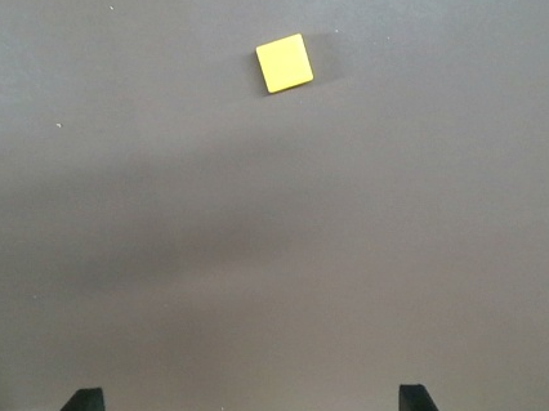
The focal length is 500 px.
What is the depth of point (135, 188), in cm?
61.8
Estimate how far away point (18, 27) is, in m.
0.567
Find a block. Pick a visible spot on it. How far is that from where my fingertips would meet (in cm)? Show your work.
Where the fingertips would meet: pixel (252, 393), depth ≈ 16.4 cm
Block: pixel (284, 58), depth ≈ 52.7 cm
Ahead = object depth − fingertip depth = 52.7 − 16.4 = 36.3 cm
Right of the fingertips ≈ 0.9 cm
Down from the fingertips ≈ -22.2 cm
Straight-line distance = √(ahead² + right² + down²) = √(36.3² + 0.9² + (-22.2)²) = 42.6 cm
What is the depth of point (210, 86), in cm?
57.9
